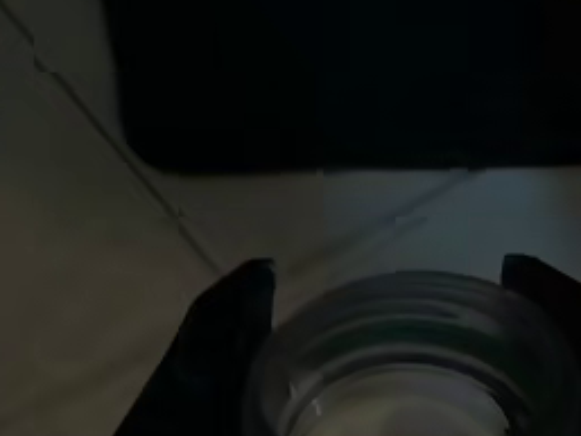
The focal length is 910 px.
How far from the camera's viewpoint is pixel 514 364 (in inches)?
3.15

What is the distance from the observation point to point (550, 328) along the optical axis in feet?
0.264

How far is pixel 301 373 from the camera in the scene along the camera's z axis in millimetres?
83

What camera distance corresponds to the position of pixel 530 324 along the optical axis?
8.1 centimetres

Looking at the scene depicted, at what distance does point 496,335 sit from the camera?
0.082 m

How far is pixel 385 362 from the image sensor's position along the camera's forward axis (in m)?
0.085
